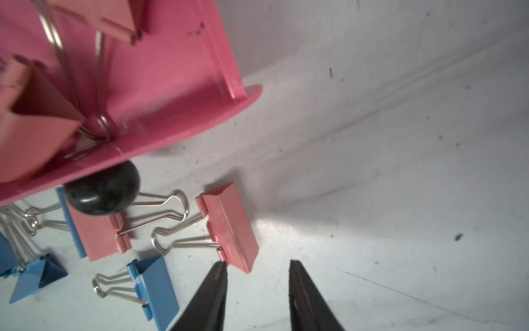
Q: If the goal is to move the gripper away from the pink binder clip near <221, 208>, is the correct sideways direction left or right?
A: right
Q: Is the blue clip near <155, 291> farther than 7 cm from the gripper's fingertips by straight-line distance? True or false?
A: true
